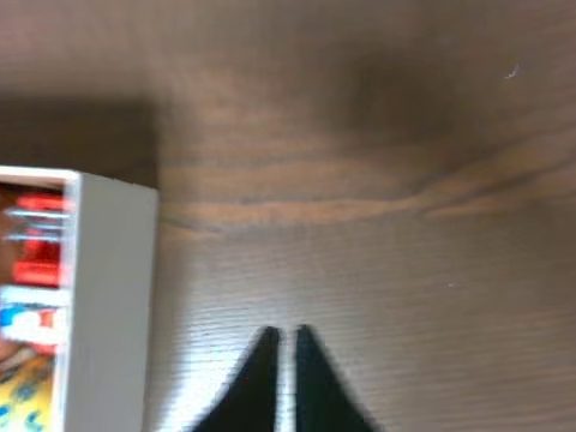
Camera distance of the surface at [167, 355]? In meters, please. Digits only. 0.262
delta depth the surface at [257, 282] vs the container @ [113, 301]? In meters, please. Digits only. 0.057
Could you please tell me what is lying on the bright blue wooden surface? The wooden surface is actually dark brown, and a box of colourful items is on it at the left.
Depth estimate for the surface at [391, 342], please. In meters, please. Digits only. 0.258
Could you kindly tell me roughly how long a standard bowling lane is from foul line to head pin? About 18 metres (60 feet).
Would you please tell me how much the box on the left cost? I'm afraid I can't tell the box's price from a photo.
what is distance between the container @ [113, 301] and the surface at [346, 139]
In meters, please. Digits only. 0.173
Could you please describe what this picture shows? A blurry view of a dark brown wooden surface, with part of a white-sided box holding colourful items at the left and the dark tips of a gripper at the bottom.
